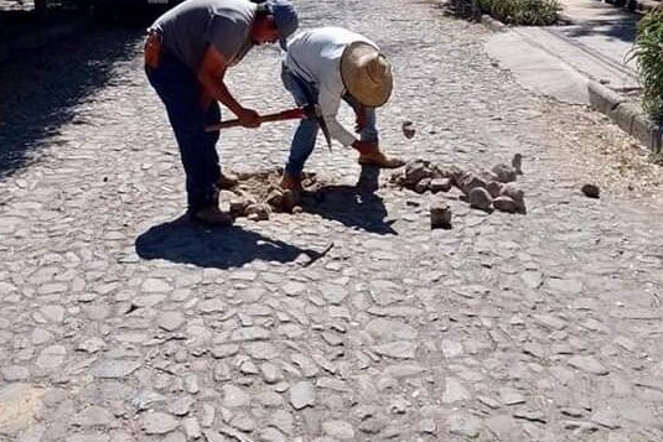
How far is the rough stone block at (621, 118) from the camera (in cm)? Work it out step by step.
Endpoints: (608, 112), (632, 131)
Physical span: about 28.2 cm
Apparent span = sqrt((632 - 608)^2 + (131 - 112)^2) = 31 px
Focal length: about 890 px
Depth = focal length * physical span / apparent span = 890 * 28.2 / 31 = 809.6 cm
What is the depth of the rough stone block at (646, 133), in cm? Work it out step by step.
Endpoints: (633, 120), (662, 147)
Physical span: about 34.1 cm
Apparent span = sqrt((662 - 633)^2 + (147 - 120)^2) = 40 px
Depth = focal length * physical span / apparent span = 890 * 34.1 / 40 = 758.7 cm
